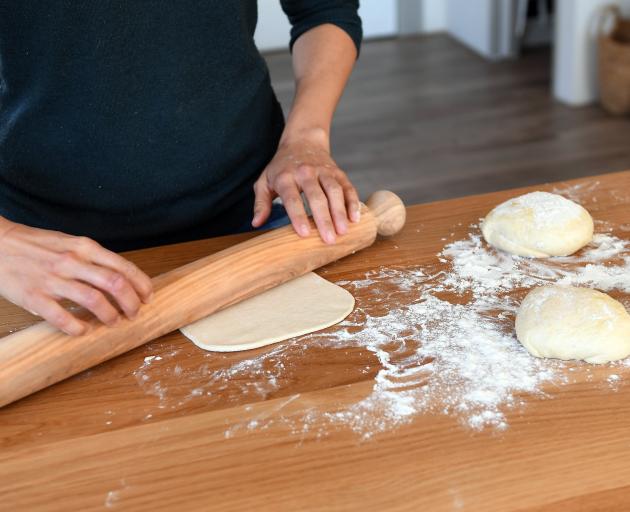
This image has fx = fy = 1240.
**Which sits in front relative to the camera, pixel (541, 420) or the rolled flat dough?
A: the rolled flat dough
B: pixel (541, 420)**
B

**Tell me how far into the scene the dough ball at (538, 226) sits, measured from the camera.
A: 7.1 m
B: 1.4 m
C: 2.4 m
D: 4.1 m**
B

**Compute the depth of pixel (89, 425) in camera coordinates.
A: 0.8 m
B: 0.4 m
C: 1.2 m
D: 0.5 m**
C

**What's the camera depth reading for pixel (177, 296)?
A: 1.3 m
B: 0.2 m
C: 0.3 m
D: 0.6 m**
A

